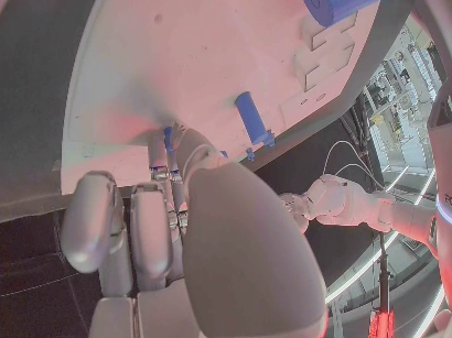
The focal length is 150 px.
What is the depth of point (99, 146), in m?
0.110
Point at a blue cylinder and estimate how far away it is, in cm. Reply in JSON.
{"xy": [257, 131], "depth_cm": 12.2}
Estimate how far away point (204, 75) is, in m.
0.103
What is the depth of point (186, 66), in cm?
8.8
